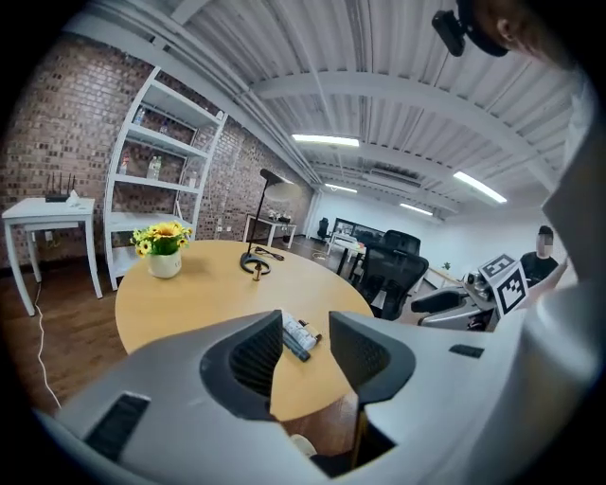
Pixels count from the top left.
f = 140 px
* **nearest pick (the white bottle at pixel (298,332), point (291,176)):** white bottle at pixel (298,332)
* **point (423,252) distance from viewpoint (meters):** 4.5
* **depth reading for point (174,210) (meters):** 1.6
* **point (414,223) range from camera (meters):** 4.7
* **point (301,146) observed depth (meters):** 3.3
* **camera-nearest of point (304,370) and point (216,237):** point (304,370)
